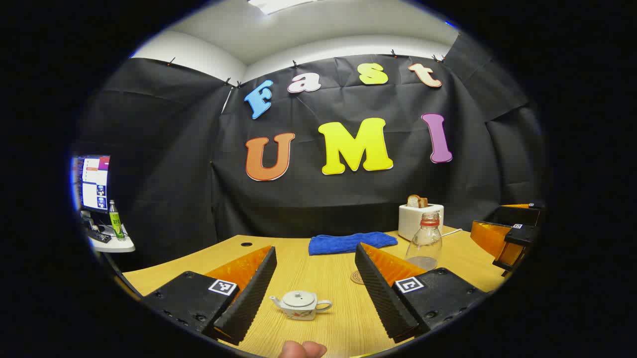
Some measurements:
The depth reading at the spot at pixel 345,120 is 0.714 meters.
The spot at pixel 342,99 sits 0.740 meters from the camera.
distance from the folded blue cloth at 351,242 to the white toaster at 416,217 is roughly 0.259 meters
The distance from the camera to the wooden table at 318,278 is 0.325 meters.
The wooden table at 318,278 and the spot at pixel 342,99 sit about 0.893 meters from each other.
